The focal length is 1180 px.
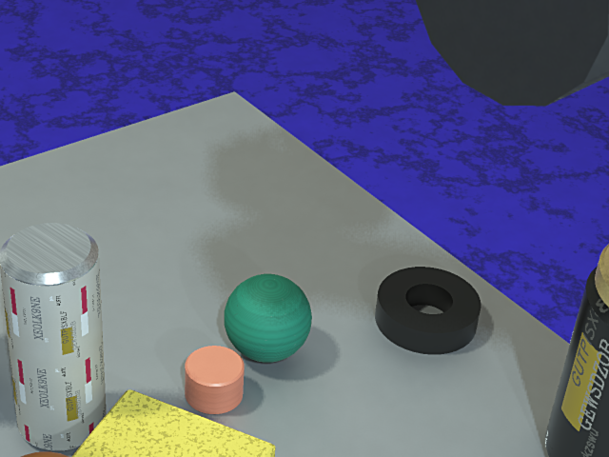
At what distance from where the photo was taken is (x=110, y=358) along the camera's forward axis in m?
0.76

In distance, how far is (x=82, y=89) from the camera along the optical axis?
225.2cm

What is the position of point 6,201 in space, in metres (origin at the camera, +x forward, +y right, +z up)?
(0.888, -0.227, 0.021)

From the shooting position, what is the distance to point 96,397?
0.68 meters

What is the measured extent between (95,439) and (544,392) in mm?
292

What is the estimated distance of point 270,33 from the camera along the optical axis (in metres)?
2.49

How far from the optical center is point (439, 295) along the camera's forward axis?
2.671ft

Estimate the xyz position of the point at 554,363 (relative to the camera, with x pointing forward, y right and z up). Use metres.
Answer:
(0.784, 0.165, -0.089)

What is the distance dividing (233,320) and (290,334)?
0.122 ft

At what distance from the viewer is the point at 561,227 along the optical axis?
1.99m

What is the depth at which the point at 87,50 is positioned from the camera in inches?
93.60

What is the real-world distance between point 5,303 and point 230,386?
15.1 cm

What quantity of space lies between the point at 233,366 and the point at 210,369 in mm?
14

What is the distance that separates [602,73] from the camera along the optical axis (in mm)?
283

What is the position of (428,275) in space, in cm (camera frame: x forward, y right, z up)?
(81.9, 8.6, -3.3)

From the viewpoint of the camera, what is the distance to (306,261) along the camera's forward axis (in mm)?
853
